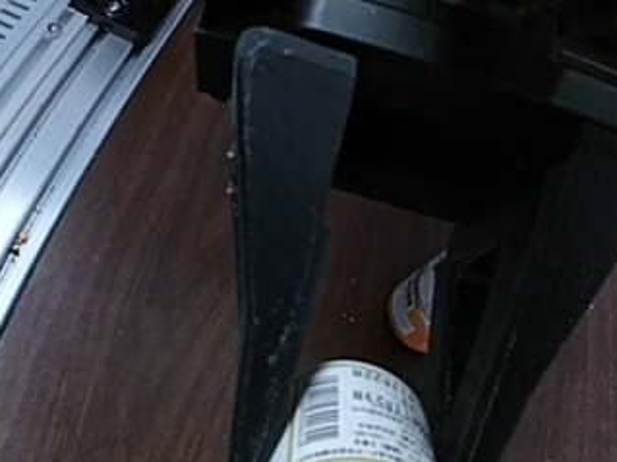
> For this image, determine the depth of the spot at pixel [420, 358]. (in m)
0.437
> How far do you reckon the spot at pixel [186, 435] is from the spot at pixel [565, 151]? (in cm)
29.7
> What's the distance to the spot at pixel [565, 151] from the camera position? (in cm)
10.8
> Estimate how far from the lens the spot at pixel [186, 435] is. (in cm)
35.0
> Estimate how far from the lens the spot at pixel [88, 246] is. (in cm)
37.8
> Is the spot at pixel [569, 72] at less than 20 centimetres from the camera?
Yes.
